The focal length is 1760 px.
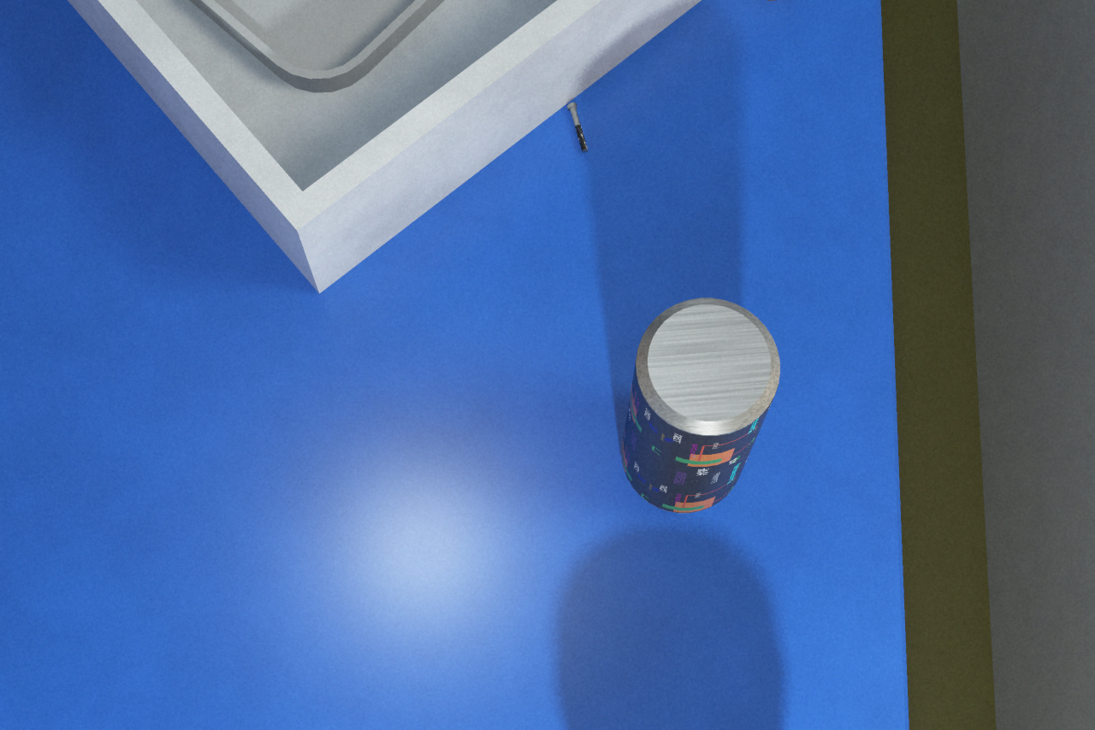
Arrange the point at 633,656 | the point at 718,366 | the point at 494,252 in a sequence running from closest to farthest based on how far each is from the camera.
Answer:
the point at 718,366 → the point at 633,656 → the point at 494,252

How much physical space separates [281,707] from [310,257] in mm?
190

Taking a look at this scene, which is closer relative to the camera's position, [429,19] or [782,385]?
[782,385]

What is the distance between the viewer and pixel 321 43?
2.701 ft

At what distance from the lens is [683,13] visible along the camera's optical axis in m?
0.834

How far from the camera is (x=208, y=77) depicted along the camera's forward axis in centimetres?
82.1

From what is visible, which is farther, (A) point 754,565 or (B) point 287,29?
(B) point 287,29

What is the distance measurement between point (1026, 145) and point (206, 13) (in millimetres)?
846

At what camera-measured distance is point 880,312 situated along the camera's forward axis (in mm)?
789

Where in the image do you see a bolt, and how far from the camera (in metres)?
(577,126), 0.813 metres

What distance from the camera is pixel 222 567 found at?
2.471 ft

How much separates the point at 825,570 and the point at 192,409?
0.285m

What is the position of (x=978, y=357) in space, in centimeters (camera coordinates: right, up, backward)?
(39.6, 0.7, -161.4)

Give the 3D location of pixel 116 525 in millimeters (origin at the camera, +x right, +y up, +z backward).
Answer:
(-186, -69, -759)

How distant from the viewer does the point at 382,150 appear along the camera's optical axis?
2.398 ft

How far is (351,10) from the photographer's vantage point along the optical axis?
2.718 feet

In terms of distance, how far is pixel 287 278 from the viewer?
2.604 ft

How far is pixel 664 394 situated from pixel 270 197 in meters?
0.196
